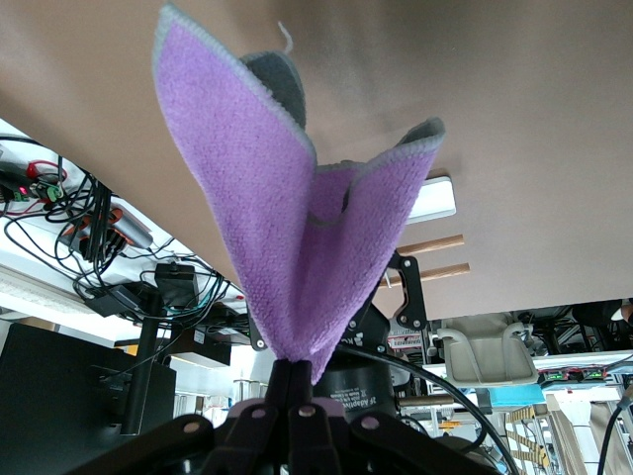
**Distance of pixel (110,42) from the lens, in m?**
0.372 m

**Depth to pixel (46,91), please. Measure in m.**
0.423 m

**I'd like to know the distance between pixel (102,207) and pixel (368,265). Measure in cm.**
58.5 cm

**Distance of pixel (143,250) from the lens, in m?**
0.775 m

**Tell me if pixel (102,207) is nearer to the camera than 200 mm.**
No

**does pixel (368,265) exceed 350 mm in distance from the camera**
No

